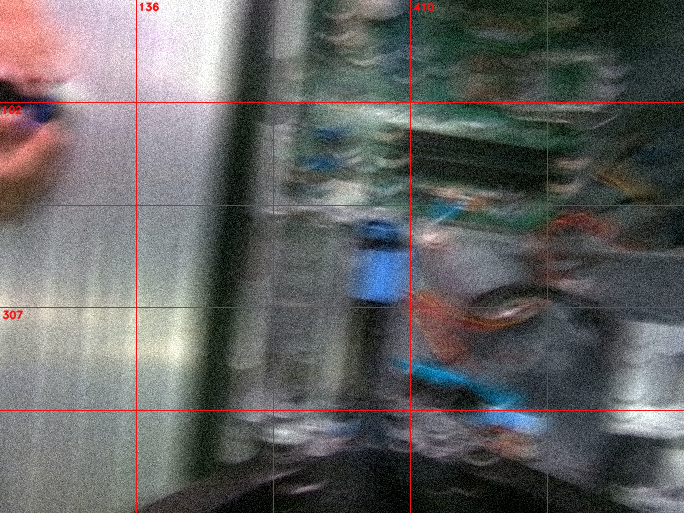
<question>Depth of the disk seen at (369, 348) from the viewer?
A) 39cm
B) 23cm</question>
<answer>B</answer>
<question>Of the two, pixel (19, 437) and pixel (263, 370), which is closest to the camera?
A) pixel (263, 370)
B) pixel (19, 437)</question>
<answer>A</answer>
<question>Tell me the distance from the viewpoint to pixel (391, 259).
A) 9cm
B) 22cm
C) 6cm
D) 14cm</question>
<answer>B</answer>
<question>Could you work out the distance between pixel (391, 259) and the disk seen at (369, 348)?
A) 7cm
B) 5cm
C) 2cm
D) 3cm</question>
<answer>B</answer>
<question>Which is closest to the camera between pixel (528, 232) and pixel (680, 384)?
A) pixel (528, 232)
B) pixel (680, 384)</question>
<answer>B</answer>
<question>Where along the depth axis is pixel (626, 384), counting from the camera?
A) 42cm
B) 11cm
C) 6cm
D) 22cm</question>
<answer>D</answer>
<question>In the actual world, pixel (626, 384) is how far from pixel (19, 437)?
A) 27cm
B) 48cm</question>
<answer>B</answer>
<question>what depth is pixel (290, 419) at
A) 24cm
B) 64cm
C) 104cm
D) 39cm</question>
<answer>A</answer>
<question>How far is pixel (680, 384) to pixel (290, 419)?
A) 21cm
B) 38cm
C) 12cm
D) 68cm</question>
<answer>A</answer>
